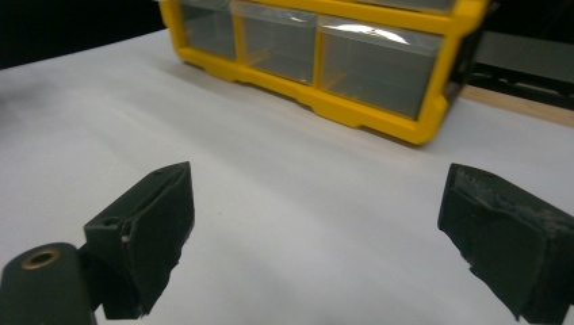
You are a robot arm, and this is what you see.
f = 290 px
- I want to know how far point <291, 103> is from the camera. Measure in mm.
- 369 mm.
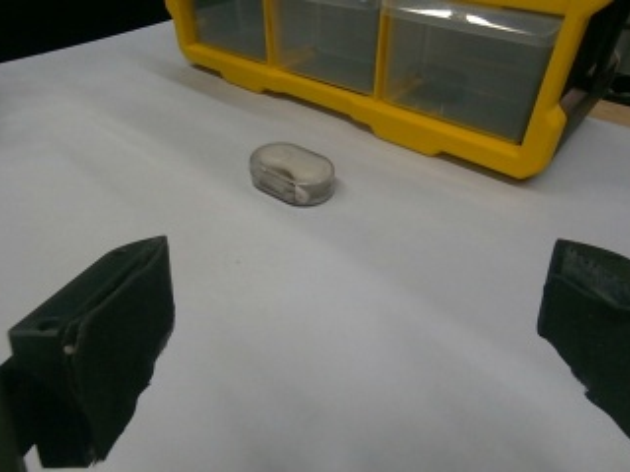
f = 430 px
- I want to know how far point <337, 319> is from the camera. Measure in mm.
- 217 mm.
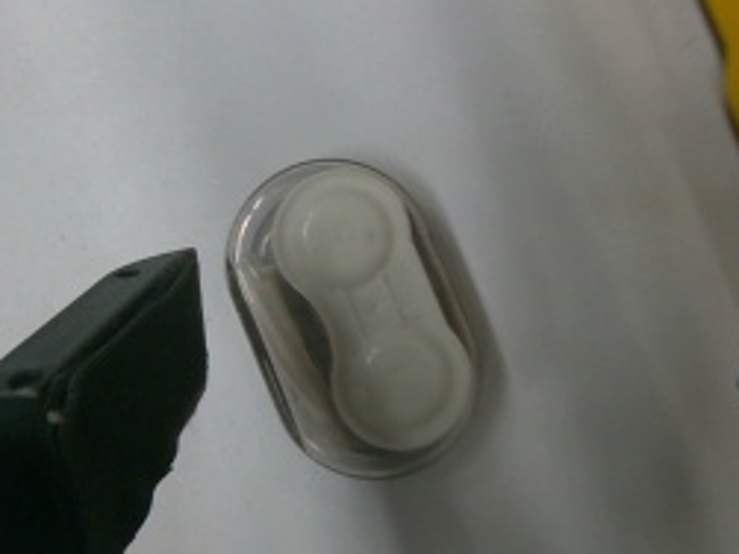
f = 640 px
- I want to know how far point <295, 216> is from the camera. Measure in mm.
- 127 mm.
